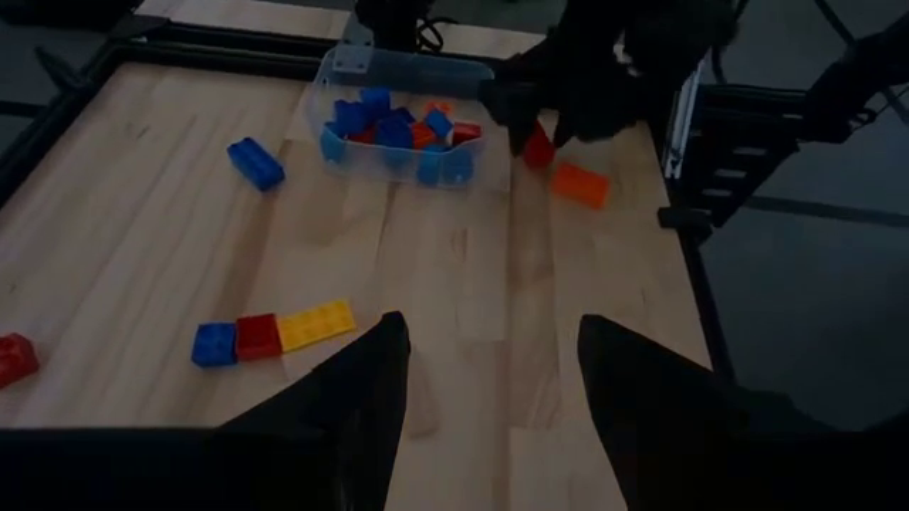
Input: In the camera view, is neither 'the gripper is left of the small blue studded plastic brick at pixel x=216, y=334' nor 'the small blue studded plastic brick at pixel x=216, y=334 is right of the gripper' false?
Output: No.
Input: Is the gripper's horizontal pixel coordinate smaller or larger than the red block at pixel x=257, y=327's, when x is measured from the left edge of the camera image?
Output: Larger.
